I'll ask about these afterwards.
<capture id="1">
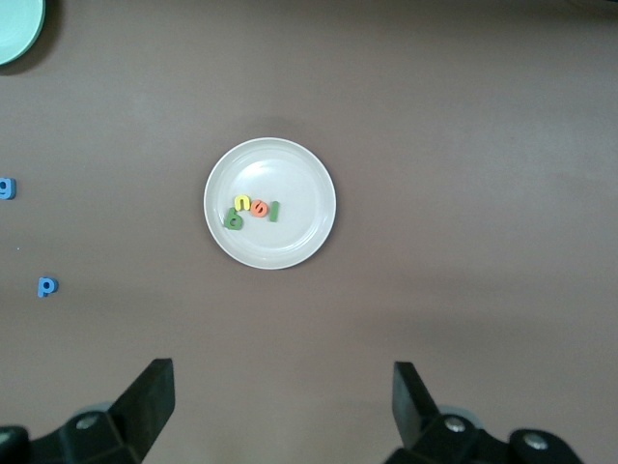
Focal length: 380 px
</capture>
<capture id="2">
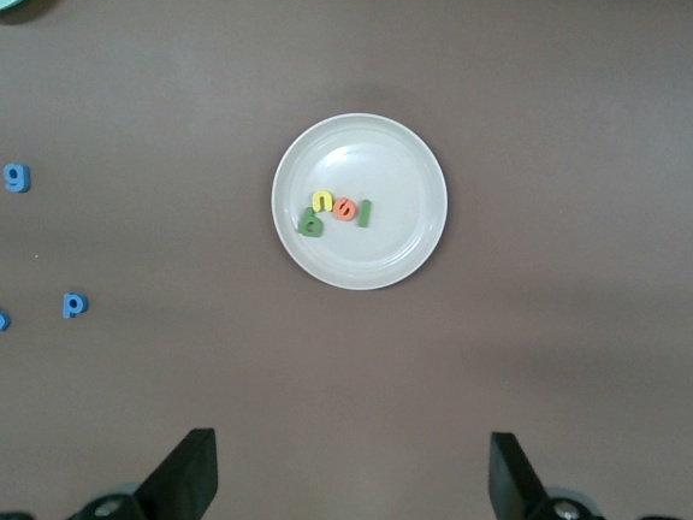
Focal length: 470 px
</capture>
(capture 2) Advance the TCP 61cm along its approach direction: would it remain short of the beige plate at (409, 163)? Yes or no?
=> No
